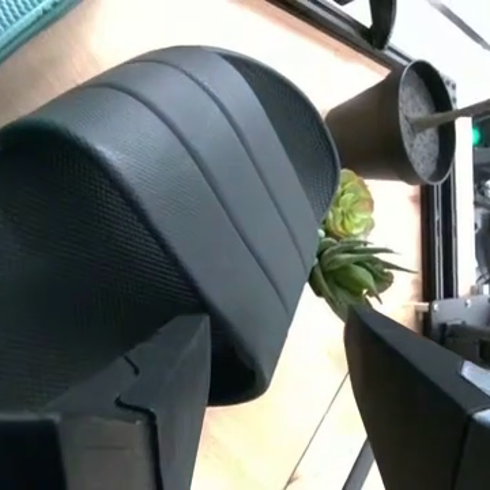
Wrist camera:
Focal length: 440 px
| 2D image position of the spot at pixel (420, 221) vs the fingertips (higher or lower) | higher |
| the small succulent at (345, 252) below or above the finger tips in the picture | above |
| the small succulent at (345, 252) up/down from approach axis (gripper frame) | down: 2.6 in |
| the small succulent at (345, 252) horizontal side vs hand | right |
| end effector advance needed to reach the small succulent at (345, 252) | 9.2 in |
